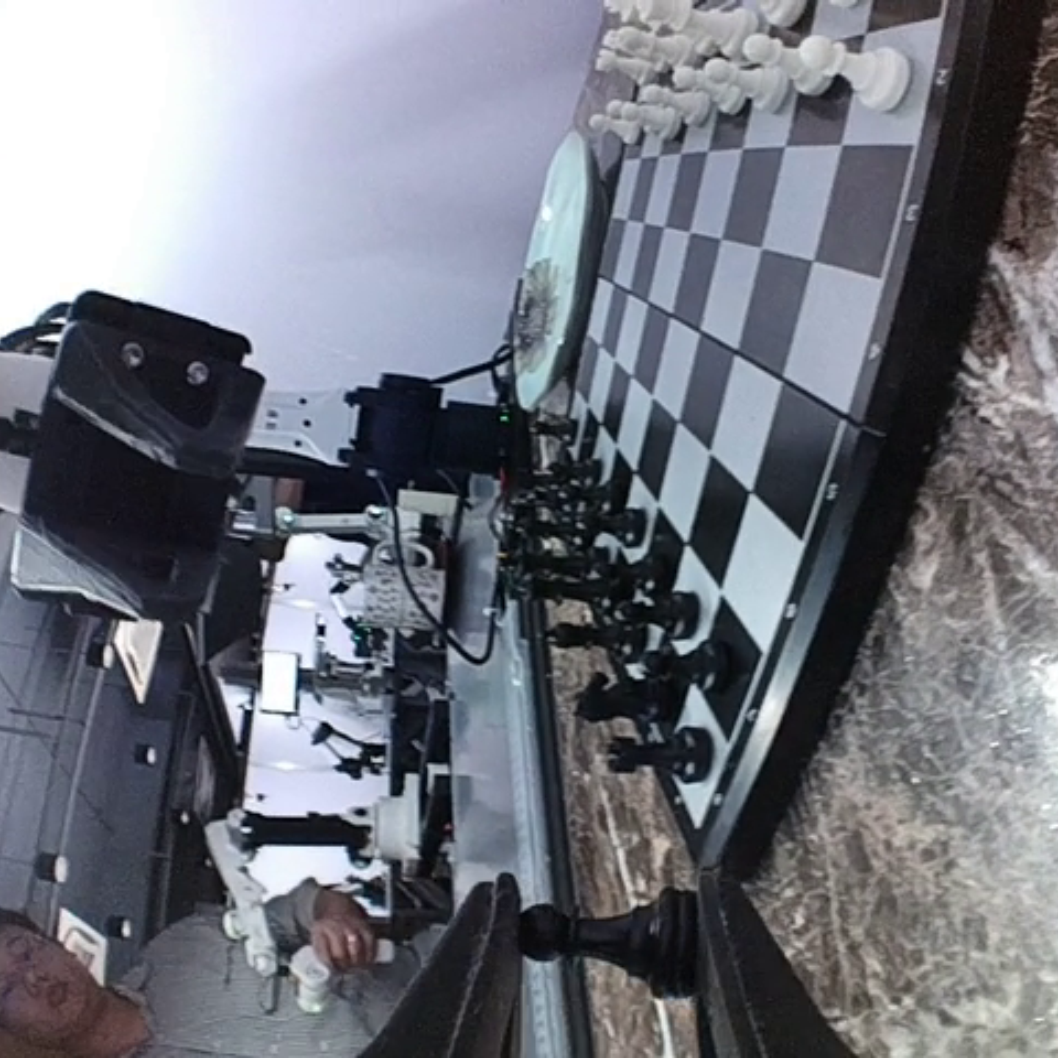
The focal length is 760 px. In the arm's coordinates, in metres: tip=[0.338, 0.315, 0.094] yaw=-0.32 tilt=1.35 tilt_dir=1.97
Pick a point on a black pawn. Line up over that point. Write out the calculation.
Black pawn: at (684, 754)
Going straight down, the gripper lands at: (615, 913)
Offset right in the image ≈ -0.102 m, ignoring height (the point only appears right of the landing spot because of the viewpoint)
Offset up in the image ≈ 0.031 m
Image right, in the arm's axes = (cos(yaw), sin(yaw)) = (cos(-0.32), sin(-0.32)) = (0.949, -0.315)
Image up, in the arm's axes = (-sin(yaw), cos(yaw)) = (0.315, 0.949)
Move = offset right × image right + offset up × image up = -0.102 × (0.949, -0.315) + 0.031 × (0.315, 0.949) = (-0.087, 0.062) m
Target = tip + move = (0.338, 0.315) + (-0.087, 0.062) = (0.251, 0.377) m
Length of the move = √((-0.087)² + 0.062²) = 0.107 m
Lined up before the move (within 0.02 m)? 0.107 ≥ 0.02, so no
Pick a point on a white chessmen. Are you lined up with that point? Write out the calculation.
White chessmen: at (763, 49)
Going straight down, the gripper lands at: (615, 913)
Offset right in the image ≈ 0.003 m
Offset up in the image ≈ 0.208 m
Image right, in the arm's axes = (cos(yaw), sin(yaw)) = (cos(-0.32), sin(-0.32)) = (0.949, -0.315)
Image up, in the arm's axes = (-sin(yaw), cos(yaw)) = (0.315, 0.949)
Move = offset right × image right + offset up × image up = 0.003 × (0.949, -0.315) + 0.208 × (0.315, 0.949) = (0.068, 0.196) m
Target = tip + move = (0.338, 0.315) + (0.068, 0.196) = (0.406, 0.511) m
Length of the move = √(0.068² + 0.196²) = 0.207 m
Lined up (within 0.02 m)? 0.207 ≥ 0.02, so no
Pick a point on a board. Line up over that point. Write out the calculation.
Board: at (792, 258)
Going straight down, the gripper lands at: (615, 913)
Offset right in the image ≈ -0.025 m, ignoring height (the point only appears right of the landing spot because of the viewpoint)
Offset up in the image ≈ 0.151 m
Image right, in the arm's axes = (cos(yaw), sin(yaw)) = (cos(-0.32), sin(-0.32)) = (0.949, -0.315)
Image up, in the arm's axes = (-sin(yaw), cos(yaw)) = (0.315, 0.949)
Move = offset right × image right + offset up × image up = -0.025 × (0.949, -0.315) + 0.151 × (0.315, 0.949) = (0.024, 0.151) m
Target = tip + move = (0.338, 0.315) + (0.024, 0.151) = (0.362, 0.466) m
Length of the move = √(0.024² + 0.151²) = 0.153 m
Lined up before the move (within 0.02 m)? 0.153 ≥ 0.02, so no
